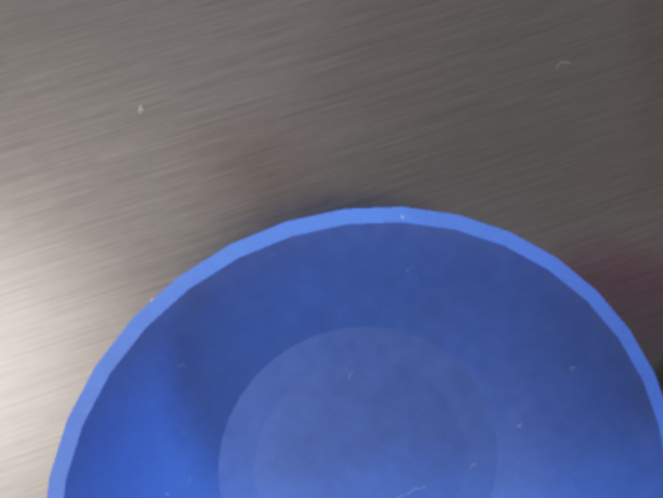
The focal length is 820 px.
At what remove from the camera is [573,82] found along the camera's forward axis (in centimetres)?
20.5

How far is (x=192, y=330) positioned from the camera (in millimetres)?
177

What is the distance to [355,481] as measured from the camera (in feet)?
0.67

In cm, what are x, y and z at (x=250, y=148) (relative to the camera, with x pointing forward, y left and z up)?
(19.9, 1.9, 2.4)

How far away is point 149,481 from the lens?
0.19m

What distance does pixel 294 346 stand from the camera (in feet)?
0.66

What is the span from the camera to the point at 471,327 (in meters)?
0.20

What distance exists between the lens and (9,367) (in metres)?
0.20

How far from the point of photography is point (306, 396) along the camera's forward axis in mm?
202

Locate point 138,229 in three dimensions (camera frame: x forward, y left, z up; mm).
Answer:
(199, 45, 4)

